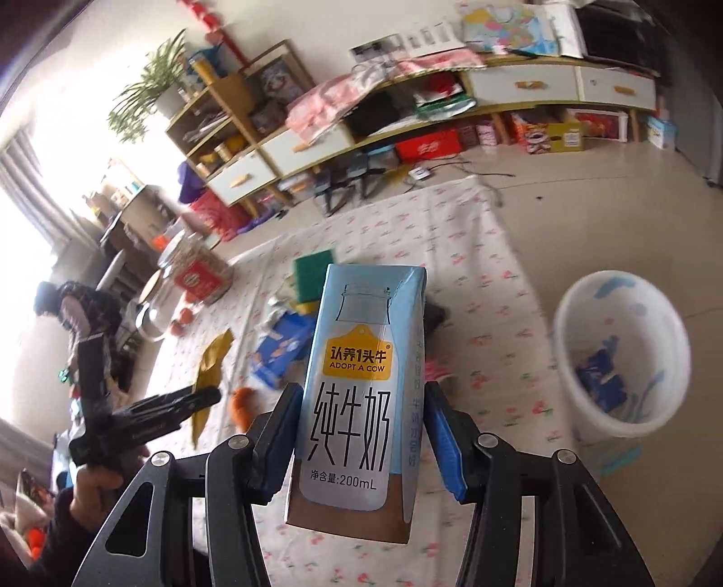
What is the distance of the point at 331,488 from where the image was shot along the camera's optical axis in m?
0.087

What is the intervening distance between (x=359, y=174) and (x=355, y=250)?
79.7 centimetres

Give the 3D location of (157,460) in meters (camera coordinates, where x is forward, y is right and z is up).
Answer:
(0.060, -0.063, -0.044)

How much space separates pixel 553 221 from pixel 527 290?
1.929ft

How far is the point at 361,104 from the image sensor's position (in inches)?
35.69

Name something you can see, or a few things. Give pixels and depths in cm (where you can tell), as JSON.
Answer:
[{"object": "light-blue milk carton", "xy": [361, 361], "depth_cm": 10.7}, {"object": "white trash bin", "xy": [618, 352]}]

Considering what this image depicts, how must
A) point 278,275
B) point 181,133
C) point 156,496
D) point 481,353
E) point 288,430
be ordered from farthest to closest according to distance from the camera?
1. point 181,133
2. point 278,275
3. point 481,353
4. point 288,430
5. point 156,496

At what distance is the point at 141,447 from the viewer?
0.596ft

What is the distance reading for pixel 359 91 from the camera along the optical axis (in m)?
0.795

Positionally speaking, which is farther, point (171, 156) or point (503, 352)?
point (171, 156)

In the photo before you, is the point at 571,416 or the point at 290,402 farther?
the point at 571,416

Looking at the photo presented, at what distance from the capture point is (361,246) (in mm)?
401

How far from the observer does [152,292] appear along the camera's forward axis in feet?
1.499

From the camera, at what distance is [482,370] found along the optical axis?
0.236m

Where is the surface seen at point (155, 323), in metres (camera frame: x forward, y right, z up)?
(0.494, -0.460, -0.011)

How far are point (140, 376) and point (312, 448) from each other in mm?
1931

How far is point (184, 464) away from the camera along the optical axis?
66mm

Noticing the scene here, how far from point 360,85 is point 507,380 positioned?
3.636 feet
